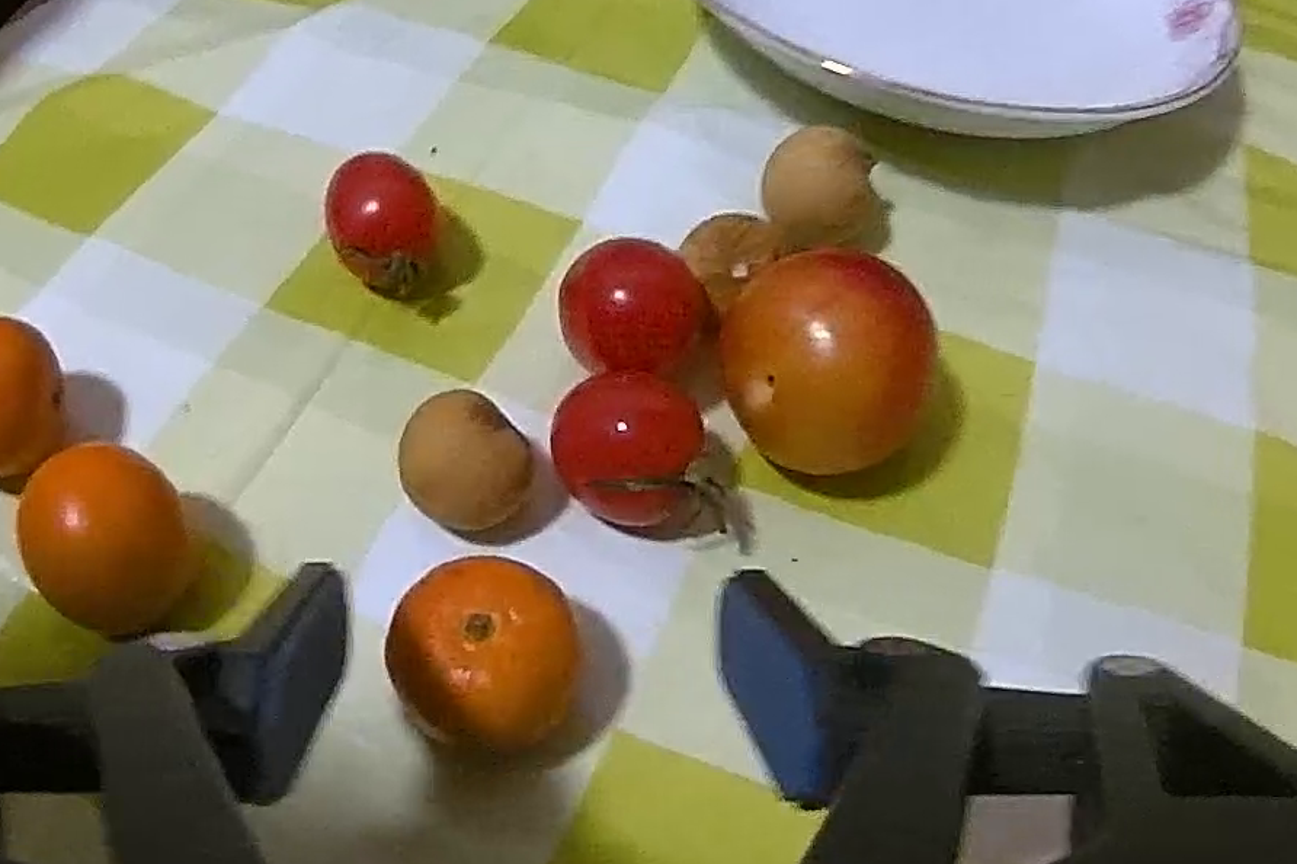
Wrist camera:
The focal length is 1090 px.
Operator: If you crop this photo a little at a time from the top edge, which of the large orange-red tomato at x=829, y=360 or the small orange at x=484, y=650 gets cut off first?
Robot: the large orange-red tomato
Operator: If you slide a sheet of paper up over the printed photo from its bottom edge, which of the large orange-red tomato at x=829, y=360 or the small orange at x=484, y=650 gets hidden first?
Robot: the small orange
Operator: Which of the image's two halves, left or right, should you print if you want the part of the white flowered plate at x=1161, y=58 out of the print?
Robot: left
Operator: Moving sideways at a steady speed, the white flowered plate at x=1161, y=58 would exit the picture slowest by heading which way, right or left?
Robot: left
